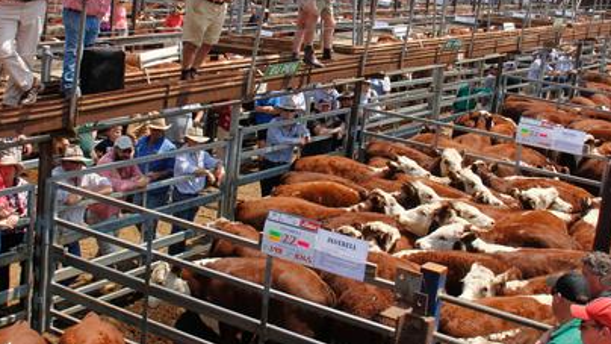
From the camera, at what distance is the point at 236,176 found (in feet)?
35.3

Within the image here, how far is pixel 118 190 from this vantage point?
944 centimetres

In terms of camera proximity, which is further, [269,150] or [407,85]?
[407,85]

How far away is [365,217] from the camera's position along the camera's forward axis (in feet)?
34.5

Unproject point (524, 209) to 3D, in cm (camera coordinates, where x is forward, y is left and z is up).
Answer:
(1178, -277, -48)

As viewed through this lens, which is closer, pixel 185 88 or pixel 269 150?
pixel 185 88

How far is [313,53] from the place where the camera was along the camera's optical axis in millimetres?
11444

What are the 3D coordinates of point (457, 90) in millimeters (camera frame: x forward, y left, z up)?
(18667, -3052, 1640)

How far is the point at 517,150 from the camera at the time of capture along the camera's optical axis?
499 inches

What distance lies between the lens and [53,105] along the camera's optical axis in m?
7.97

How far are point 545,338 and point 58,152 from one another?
4768 mm

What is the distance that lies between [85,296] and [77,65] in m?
1.96

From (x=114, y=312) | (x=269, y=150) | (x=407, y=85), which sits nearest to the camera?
(x=114, y=312)

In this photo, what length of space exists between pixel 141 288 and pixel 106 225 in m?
1.46

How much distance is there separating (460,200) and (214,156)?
9.91 ft

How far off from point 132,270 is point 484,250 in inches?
146

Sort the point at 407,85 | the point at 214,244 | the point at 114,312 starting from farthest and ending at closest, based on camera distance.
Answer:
the point at 407,85
the point at 214,244
the point at 114,312

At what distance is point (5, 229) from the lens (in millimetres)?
7888

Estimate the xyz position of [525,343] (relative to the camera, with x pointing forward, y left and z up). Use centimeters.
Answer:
(756, -179, -139)

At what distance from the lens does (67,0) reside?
27.6 ft

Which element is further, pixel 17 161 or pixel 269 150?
pixel 269 150

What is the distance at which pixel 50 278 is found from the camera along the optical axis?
8187 mm

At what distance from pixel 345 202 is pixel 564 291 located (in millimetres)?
5741
